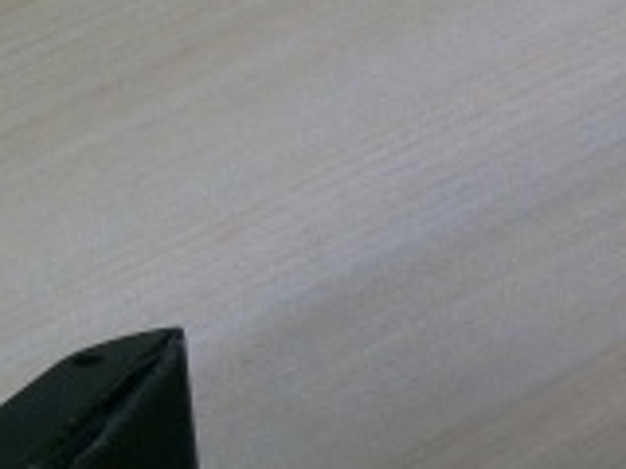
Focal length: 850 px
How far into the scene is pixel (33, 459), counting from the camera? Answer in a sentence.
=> The distance from the camera to pixel (33, 459) is 7.3 centimeters.
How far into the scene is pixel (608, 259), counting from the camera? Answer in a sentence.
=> The distance from the camera to pixel (608, 259) is 14.5 centimeters.
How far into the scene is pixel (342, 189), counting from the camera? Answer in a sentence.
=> The distance from the camera to pixel (342, 189) is 16.0 centimeters.
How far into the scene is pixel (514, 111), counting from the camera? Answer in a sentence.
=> The distance from the camera to pixel (514, 111) is 15.9 centimeters.
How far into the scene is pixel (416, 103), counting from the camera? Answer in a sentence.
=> The distance from the camera to pixel (416, 103) is 16.3 centimeters.
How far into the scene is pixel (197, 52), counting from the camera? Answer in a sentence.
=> The distance from the camera to pixel (197, 52) is 17.7 centimeters.
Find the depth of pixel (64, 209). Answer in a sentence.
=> Pixel (64, 209) lies at roughly 17.0 centimeters from the camera.
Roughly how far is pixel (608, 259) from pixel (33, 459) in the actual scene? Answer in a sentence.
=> The Euclidean distance from pixel (608, 259) to pixel (33, 459) measures 10.4 centimeters.
